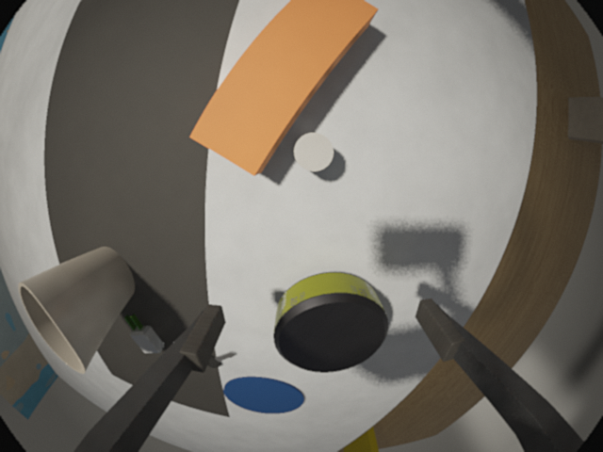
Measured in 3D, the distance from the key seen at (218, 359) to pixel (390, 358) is 18.5 cm.
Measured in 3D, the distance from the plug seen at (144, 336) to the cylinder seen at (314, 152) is 23.5 cm.
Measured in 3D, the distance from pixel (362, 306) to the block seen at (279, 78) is 14.2 cm.
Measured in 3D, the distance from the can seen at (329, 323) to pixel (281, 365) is 11.0 cm.
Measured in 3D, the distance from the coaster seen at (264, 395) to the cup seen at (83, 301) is 22.1 cm.
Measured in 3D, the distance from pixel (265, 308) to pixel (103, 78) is 25.2 cm.
